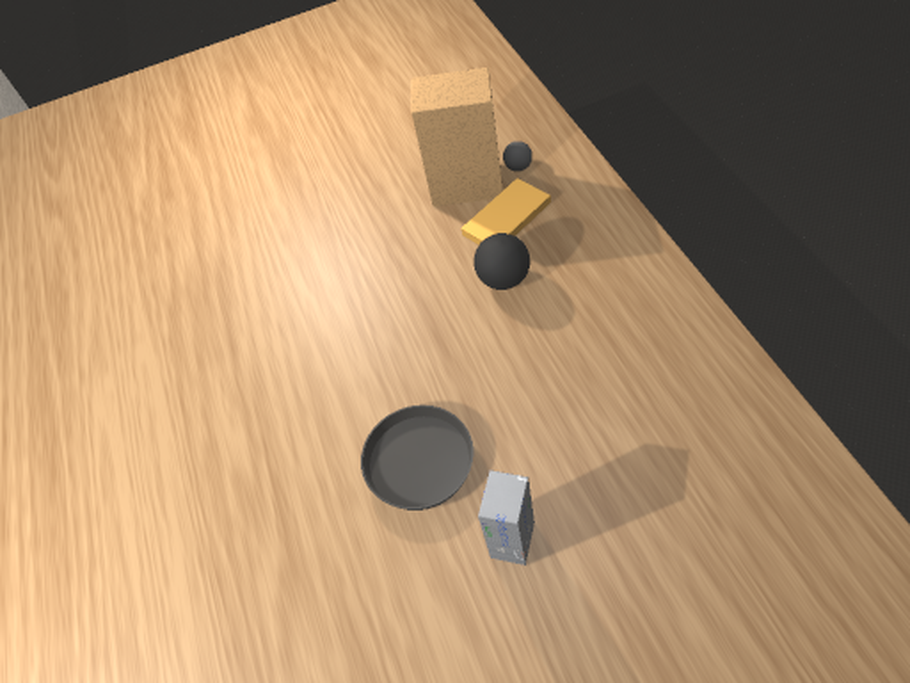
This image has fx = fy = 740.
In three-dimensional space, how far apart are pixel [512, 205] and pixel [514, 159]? 7.1 centimeters
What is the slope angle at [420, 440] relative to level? 0°
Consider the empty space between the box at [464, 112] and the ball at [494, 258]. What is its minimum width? 10.6 centimeters
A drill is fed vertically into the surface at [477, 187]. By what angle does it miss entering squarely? 90°
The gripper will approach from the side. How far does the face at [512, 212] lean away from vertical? 89°
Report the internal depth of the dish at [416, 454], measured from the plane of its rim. 1.4 centimeters
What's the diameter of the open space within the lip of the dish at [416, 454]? 11.3 centimeters
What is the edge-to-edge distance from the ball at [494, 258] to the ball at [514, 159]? 14.4 centimeters
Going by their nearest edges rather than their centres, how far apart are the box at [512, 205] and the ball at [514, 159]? 1.6 centimeters
